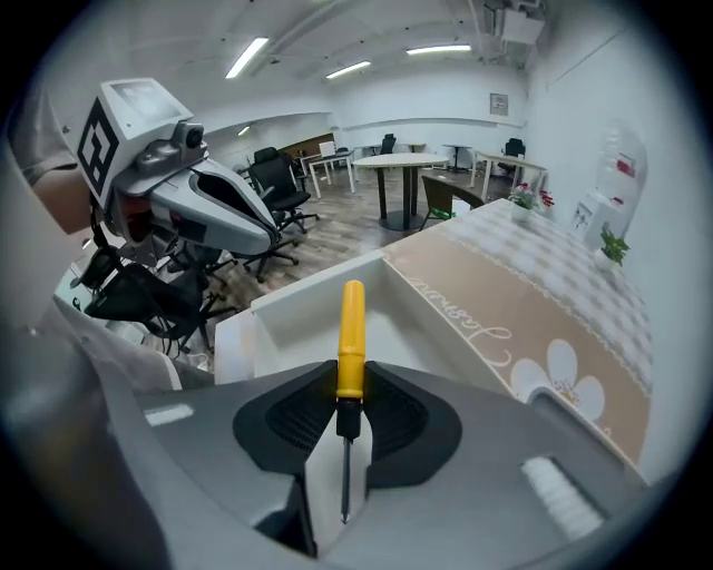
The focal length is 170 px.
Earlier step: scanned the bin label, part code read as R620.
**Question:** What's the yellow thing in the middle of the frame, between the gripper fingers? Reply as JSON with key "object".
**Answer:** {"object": "screwdriver"}

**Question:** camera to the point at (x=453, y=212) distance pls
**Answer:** around 1.2 meters

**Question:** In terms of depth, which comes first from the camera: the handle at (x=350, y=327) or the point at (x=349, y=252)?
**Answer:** the handle at (x=350, y=327)

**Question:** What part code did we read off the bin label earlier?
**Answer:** The part code read off the bin label was R620.

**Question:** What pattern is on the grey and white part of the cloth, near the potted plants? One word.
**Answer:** Checkered

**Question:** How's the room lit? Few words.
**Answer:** Bright overhead tube lights

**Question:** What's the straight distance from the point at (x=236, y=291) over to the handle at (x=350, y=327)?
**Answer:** around 1.9 meters

